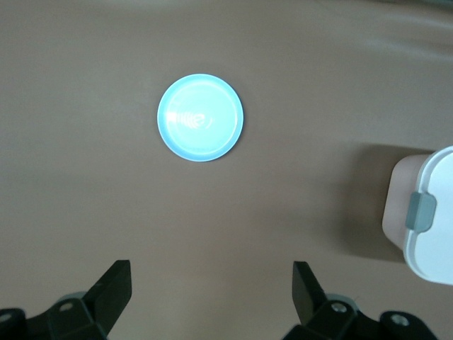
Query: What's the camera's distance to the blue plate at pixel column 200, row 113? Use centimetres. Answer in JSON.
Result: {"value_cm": 60.0}
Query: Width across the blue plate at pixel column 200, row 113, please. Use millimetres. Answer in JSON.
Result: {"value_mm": 185}
